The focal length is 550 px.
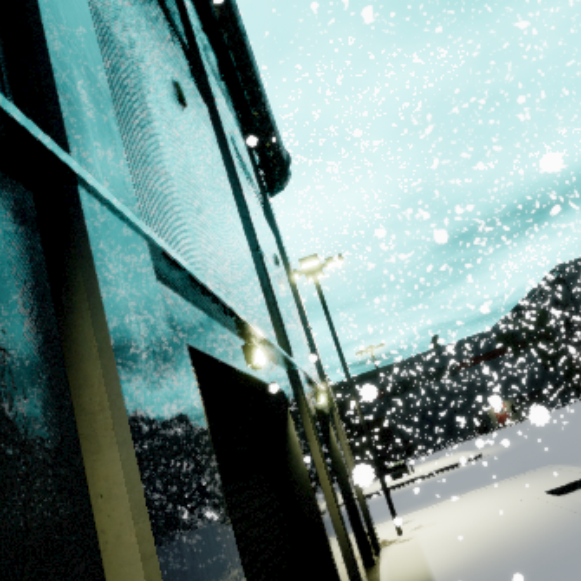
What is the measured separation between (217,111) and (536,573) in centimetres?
1121

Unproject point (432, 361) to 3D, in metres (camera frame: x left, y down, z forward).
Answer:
(-17.50, 8.60, 65.76)

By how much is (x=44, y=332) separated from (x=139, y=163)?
2946mm

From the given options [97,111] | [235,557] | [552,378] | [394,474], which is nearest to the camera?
[97,111]

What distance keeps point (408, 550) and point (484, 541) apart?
9.39 ft

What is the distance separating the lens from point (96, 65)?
4.14 meters

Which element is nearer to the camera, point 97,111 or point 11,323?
point 11,323

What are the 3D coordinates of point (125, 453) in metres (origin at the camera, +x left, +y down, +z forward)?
(0.72, 0.73, 2.60)

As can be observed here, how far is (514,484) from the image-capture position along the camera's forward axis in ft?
65.1

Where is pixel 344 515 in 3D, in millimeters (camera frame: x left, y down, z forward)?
(-1033, 4094, 10094)

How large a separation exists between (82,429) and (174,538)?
0.68 meters

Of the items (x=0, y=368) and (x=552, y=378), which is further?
(x=552, y=378)

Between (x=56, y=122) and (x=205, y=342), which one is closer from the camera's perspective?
(x=56, y=122)

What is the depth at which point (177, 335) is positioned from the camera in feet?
15.2

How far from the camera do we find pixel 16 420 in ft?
7.36

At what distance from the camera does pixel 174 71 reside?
30.8 ft

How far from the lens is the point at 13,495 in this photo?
6.83 ft

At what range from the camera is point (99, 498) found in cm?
255

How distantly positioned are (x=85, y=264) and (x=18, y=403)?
0.81m

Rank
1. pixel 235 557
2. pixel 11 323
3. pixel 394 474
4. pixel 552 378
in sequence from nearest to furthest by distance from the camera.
pixel 11 323, pixel 235 557, pixel 394 474, pixel 552 378

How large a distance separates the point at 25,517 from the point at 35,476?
17 centimetres

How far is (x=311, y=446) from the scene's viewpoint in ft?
33.5

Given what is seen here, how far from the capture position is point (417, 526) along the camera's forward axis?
738 inches
